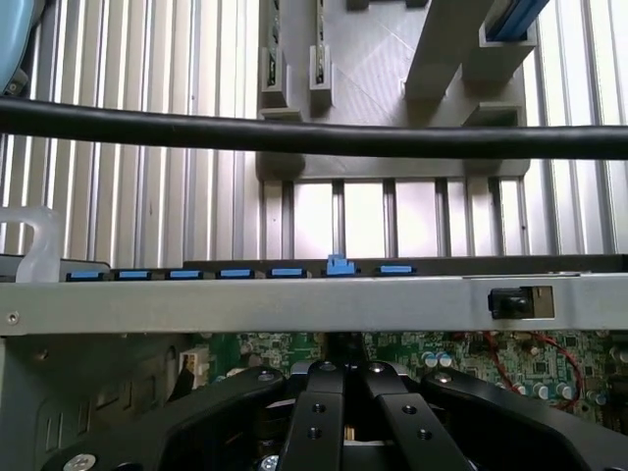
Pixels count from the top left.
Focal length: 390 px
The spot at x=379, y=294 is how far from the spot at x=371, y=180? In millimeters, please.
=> 192 mm
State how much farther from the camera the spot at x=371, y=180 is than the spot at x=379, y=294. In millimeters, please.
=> 180 mm
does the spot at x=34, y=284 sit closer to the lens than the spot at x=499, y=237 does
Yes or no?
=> yes
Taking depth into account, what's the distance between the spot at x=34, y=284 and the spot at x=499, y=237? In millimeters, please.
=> 283 mm
